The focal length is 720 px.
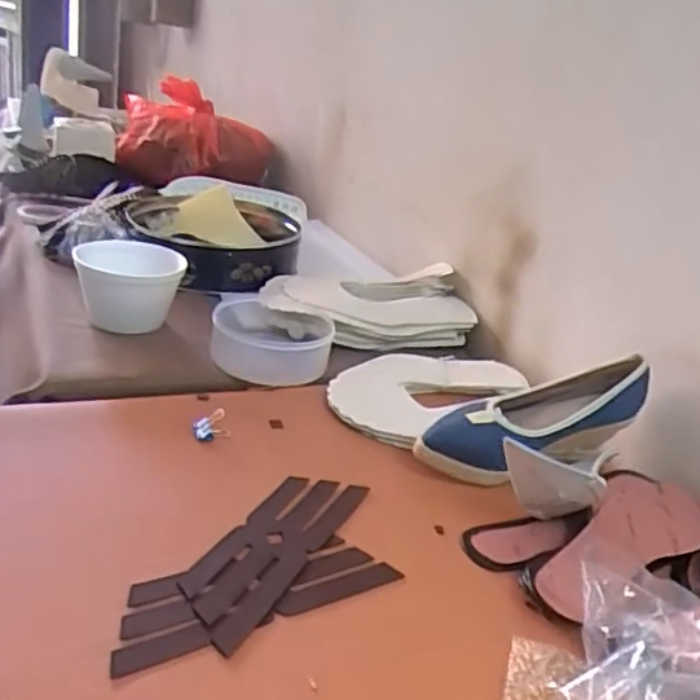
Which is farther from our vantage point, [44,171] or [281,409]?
[44,171]

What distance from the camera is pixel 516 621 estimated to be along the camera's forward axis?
0.538 metres

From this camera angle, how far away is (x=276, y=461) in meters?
0.661

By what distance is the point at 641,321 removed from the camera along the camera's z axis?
746 millimetres

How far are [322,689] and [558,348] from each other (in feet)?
1.727

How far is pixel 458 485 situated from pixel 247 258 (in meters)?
0.449

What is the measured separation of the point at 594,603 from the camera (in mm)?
484

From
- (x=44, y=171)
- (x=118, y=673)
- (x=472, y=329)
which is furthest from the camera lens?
(x=44, y=171)

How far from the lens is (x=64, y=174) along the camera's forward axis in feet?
4.193

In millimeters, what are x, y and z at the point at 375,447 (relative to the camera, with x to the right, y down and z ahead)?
(26, 96, 718)

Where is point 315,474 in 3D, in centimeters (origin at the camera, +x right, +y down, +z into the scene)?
(-3.2, 11.2, 65.2)

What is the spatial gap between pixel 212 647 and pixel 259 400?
12.75 inches

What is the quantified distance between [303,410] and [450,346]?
0.256 meters

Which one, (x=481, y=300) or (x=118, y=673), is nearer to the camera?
(x=118, y=673)

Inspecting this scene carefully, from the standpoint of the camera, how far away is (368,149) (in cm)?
140.4

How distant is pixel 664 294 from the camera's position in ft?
2.365

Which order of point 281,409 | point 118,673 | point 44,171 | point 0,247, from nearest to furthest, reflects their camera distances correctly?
point 118,673 → point 281,409 → point 0,247 → point 44,171

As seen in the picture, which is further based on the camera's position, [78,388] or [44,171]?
[44,171]

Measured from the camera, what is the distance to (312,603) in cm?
52.4

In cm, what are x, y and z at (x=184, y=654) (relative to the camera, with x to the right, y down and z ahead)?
(-10.7, 19.6, 46.5)

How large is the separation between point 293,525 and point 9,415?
0.287m

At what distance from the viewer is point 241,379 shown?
77.6 centimetres

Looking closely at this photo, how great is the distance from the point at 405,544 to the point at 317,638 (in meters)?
0.126
